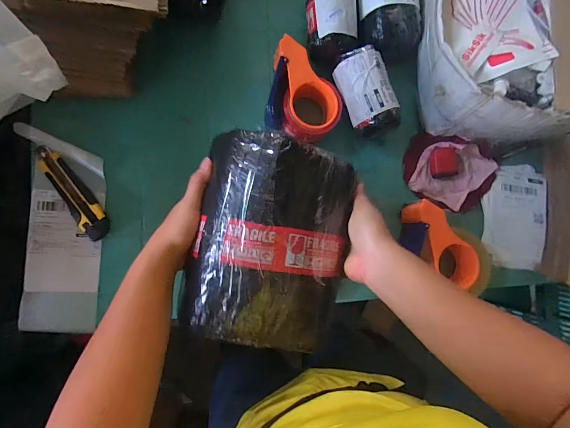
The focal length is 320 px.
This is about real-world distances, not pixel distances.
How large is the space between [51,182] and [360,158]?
496mm

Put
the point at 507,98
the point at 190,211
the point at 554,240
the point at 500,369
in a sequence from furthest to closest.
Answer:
the point at 554,240
the point at 507,98
the point at 190,211
the point at 500,369

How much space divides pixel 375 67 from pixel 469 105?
150 millimetres

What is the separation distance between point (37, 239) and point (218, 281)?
0.331 meters

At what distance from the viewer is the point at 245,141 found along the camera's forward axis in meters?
0.346

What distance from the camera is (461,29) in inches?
18.68

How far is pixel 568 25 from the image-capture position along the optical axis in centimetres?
54.0

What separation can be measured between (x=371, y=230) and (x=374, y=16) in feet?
1.266

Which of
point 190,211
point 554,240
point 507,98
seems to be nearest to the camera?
point 190,211

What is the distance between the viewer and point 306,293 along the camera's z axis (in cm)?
35.1

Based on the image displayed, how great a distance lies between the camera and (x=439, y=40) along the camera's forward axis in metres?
0.467

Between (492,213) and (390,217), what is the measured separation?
0.182 m

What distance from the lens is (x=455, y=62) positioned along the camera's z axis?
1.496ft

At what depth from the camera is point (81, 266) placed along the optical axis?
496 millimetres

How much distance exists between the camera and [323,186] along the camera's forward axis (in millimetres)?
356

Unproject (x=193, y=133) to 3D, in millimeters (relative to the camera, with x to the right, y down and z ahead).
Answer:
(-157, -137, 557)

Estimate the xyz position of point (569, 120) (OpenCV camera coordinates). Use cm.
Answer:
(41.3, -13.6, 47.1)

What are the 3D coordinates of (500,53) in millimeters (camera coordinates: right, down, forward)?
(308, -230, 466)

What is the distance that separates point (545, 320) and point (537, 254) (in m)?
0.260

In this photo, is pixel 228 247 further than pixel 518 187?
No

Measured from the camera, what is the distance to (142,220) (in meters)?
0.520

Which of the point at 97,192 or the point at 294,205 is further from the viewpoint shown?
the point at 97,192

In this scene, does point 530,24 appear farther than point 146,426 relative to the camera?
Yes
